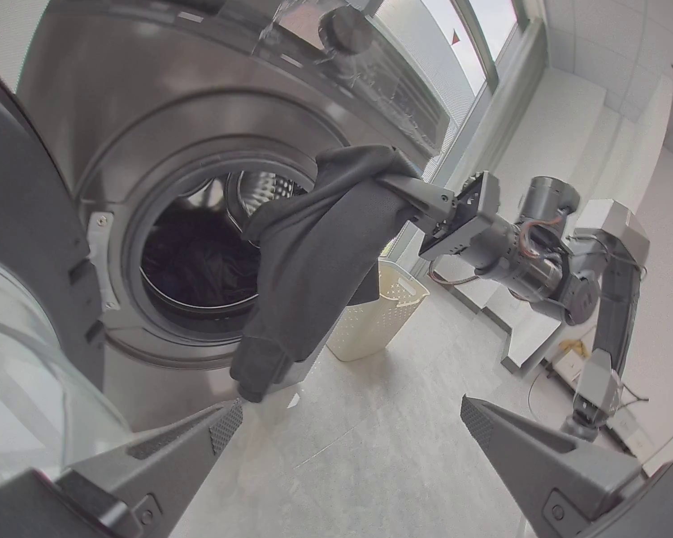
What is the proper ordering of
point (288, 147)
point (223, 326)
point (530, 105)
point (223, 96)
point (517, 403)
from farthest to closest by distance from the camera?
point (530, 105) → point (517, 403) → point (223, 326) → point (288, 147) → point (223, 96)

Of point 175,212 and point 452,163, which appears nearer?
point 175,212

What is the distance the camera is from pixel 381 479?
0.509m

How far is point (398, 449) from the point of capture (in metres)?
0.618

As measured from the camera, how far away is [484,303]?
2.176 meters

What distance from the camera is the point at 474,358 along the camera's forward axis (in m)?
1.371

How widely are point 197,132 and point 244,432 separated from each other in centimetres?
64.7

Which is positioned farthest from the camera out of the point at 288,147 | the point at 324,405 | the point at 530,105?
the point at 530,105

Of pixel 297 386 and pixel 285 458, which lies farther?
pixel 297 386

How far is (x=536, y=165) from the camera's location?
1724 millimetres

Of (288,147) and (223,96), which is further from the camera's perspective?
(288,147)

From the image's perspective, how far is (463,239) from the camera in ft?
0.629

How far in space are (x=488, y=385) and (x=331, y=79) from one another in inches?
64.10

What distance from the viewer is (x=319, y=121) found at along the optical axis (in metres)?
0.258

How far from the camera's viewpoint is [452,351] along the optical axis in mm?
1325

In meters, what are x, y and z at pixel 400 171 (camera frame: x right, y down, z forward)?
(0.055, -0.086, 0.192)

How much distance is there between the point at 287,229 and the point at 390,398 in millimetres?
850

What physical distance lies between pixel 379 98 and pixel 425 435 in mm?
993

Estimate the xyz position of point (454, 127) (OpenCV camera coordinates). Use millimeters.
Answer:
(976, -1212, 1662)

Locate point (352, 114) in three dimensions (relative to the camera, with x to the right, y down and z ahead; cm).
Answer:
(1.8, -20.1, 27.0)

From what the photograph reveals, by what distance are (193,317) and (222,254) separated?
0.139m

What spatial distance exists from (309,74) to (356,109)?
0.263 ft

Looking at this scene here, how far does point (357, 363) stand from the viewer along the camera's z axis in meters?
0.910
